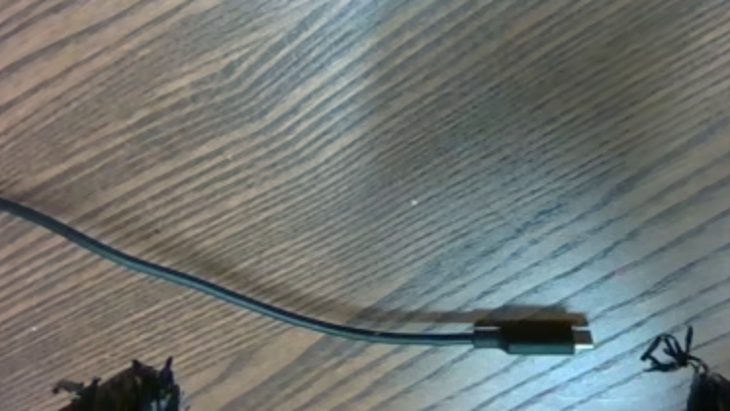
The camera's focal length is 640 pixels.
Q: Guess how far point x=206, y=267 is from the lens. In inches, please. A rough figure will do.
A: 9 in
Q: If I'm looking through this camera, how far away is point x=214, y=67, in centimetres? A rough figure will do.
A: 21 cm
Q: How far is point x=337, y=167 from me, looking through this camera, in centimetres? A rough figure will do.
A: 21 cm
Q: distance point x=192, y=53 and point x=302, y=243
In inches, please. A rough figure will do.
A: 3 in
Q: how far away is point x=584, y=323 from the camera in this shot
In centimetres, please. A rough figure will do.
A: 22 cm
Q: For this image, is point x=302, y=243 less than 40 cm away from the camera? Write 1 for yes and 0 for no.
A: 1
